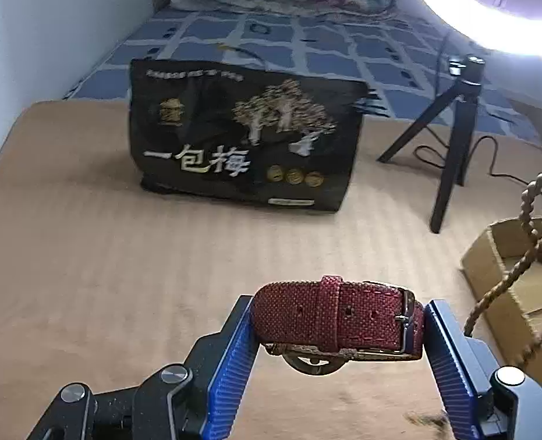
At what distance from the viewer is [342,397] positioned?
25.3cm

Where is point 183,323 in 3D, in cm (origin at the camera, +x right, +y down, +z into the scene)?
(-7.6, 8.7, 29.0)

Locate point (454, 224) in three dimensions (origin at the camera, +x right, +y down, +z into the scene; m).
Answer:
(0.223, 0.006, 0.398)

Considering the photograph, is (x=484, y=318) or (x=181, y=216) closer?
(x=484, y=318)

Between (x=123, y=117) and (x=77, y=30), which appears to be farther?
(x=77, y=30)

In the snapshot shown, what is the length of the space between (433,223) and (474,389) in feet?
1.17

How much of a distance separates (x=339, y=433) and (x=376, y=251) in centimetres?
19.0

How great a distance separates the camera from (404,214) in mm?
403

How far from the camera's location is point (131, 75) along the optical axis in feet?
1.03

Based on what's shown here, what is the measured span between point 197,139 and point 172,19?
0.74 m

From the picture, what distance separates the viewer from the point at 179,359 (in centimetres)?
26.8

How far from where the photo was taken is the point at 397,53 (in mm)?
842

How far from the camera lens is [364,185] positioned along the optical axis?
42.9 centimetres

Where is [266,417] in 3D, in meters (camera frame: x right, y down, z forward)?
(-0.009, 0.147, 0.241)

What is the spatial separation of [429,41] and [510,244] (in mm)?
945

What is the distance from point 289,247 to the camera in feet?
1.17

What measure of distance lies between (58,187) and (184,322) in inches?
9.46

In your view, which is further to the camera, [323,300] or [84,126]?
[84,126]

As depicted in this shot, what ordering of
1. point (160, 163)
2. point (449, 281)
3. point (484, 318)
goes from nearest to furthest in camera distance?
point (484, 318) → point (449, 281) → point (160, 163)

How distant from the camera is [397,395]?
0.25 m

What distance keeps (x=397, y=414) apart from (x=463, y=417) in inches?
8.36

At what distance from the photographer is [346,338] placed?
3.53 inches

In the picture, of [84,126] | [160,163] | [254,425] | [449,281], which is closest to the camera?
[254,425]
